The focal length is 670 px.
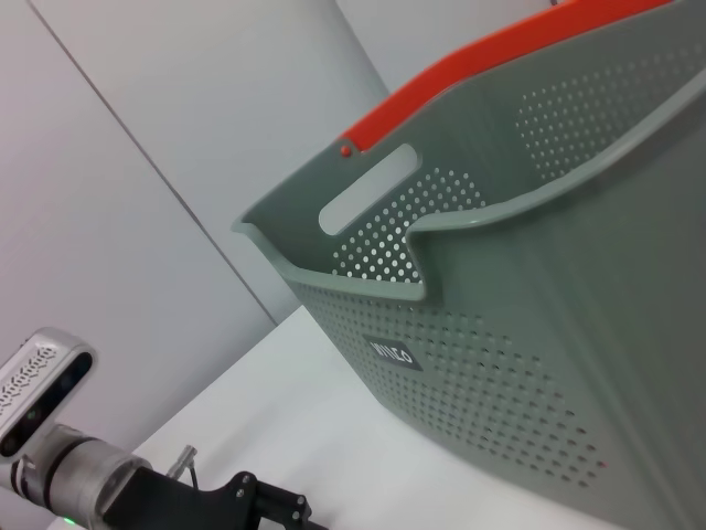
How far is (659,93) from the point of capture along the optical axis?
1.429 ft

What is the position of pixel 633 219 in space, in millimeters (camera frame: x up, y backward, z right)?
(16, -223, 91)

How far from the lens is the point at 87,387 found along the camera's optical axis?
80.8cm

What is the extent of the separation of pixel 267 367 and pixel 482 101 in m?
0.40

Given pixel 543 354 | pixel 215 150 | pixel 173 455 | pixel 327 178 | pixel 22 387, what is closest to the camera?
pixel 543 354

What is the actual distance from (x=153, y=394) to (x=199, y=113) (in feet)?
1.18

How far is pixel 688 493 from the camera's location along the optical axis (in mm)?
273

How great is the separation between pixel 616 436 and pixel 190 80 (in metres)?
0.72

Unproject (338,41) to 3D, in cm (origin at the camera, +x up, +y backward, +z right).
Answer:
(31.2, -92.3, -3.0)

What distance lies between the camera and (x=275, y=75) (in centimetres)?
88.9

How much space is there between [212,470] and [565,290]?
0.49 metres

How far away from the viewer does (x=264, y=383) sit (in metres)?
0.74

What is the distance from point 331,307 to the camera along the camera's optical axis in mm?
429

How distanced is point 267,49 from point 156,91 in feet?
0.52

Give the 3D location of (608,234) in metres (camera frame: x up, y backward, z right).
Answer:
(0.011, -0.222, 0.082)

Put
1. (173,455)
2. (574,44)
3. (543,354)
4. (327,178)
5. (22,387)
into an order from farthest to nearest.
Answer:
(173,455) > (327,178) > (574,44) > (22,387) > (543,354)

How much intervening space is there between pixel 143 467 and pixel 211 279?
0.44 meters

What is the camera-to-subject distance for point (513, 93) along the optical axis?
0.54 meters

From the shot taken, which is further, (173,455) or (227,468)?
(173,455)

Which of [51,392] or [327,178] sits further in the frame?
[327,178]

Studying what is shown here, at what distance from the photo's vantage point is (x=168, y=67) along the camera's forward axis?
0.83 meters

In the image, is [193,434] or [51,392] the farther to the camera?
[193,434]

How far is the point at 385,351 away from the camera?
39.9 centimetres
